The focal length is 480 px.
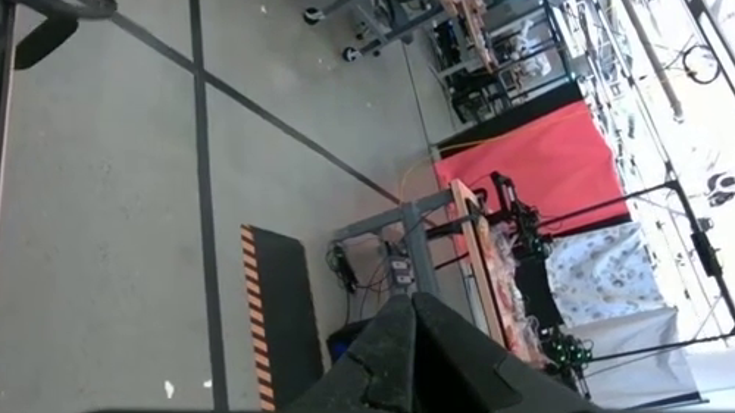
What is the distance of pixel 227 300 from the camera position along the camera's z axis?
1922 millimetres

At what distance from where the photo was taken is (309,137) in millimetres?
3060

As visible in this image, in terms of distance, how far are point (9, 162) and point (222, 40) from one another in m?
1.456

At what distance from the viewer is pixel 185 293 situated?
1.746 meters

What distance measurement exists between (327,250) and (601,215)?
244.8 centimetres

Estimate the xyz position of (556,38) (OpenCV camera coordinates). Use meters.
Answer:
(1.779, -1.576, 4.576)

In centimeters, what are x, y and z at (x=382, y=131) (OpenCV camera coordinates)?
(13.5, -66.6, 430.5)

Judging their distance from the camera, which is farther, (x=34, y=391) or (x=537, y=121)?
(x=537, y=121)

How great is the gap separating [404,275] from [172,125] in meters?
1.537

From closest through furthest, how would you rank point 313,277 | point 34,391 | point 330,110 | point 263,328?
point 34,391 → point 263,328 → point 313,277 → point 330,110

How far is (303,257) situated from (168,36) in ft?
4.077

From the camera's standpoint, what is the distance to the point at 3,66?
1.776 feet

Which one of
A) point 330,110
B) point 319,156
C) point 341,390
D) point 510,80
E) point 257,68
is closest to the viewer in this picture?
point 341,390

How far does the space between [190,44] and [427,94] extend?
13.236 feet

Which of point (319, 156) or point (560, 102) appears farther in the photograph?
point (560, 102)

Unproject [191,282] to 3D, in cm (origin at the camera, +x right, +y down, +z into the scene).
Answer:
(-67.4, 29.4, 179.2)

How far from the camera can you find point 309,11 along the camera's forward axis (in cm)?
369.1

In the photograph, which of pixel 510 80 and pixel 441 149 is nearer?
pixel 510 80

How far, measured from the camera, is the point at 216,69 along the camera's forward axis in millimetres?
2436

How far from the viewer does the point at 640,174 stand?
13.019 feet

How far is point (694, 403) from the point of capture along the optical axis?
10.129ft

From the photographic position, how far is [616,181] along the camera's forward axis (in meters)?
3.901

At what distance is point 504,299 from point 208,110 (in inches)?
68.36
